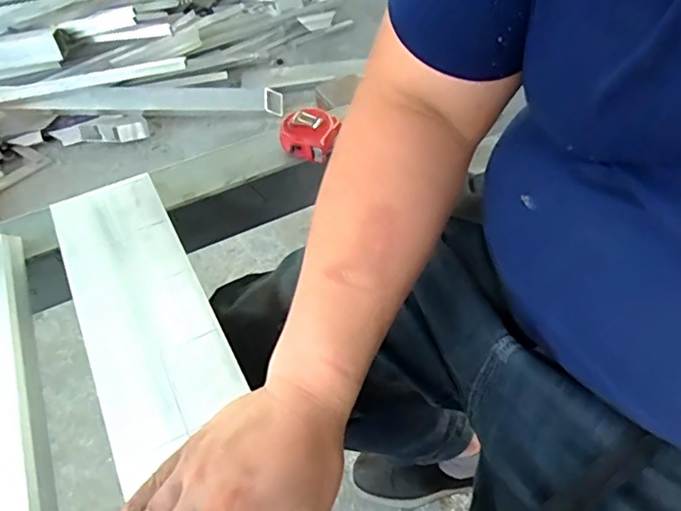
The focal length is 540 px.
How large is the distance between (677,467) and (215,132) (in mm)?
1317

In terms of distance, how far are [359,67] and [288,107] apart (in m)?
0.28

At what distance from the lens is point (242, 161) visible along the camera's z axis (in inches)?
26.13

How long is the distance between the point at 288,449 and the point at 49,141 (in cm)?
142.2

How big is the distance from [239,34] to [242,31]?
2.7 centimetres

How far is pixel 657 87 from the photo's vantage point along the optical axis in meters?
0.22

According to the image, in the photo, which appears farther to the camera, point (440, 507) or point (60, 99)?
point (60, 99)

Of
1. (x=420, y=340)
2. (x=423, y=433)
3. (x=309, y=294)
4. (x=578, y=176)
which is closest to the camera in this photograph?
(x=578, y=176)

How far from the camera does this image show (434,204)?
0.36 meters

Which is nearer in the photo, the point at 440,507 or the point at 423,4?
the point at 423,4

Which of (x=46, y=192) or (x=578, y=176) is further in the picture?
(x=46, y=192)

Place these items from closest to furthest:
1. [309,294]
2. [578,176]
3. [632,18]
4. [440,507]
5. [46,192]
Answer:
1. [632,18]
2. [578,176]
3. [309,294]
4. [440,507]
5. [46,192]

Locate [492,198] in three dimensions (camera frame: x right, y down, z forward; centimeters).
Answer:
(11.1, -4.1, 39.4)

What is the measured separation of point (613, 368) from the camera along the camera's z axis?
30.9 centimetres

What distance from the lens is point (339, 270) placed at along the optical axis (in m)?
0.35

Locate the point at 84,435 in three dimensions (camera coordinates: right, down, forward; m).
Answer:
(-0.416, 0.292, 0.878)

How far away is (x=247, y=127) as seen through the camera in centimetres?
146.1

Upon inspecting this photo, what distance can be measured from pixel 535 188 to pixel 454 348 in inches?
5.94

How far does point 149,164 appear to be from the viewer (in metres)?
1.43

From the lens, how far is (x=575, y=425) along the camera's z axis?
1.161 feet

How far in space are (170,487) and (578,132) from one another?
303 millimetres

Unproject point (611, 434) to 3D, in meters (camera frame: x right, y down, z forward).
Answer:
(0.172, 0.114, 0.342)

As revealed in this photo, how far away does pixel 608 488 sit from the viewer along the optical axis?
33.0cm
